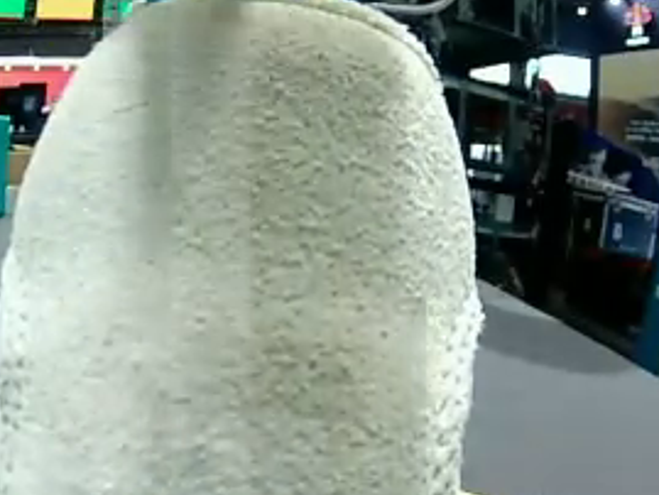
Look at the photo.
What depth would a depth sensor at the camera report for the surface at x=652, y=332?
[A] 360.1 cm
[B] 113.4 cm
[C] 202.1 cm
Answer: C
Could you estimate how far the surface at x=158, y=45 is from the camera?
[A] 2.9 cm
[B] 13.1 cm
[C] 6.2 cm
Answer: C
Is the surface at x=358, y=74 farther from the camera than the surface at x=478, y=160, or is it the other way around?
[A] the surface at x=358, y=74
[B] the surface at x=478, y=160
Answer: B
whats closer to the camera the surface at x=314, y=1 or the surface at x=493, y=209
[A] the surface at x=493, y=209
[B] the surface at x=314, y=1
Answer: B
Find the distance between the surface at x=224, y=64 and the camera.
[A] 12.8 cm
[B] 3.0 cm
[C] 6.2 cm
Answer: C
